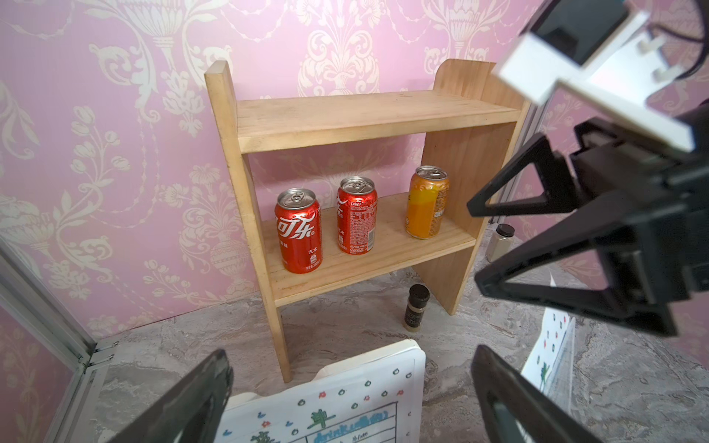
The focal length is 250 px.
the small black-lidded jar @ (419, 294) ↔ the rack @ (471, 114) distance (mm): 328
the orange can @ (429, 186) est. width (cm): 6.3
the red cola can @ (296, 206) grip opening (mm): 59
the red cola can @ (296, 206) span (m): 0.119
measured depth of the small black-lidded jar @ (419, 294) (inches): 19.9
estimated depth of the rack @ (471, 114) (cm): 32.2
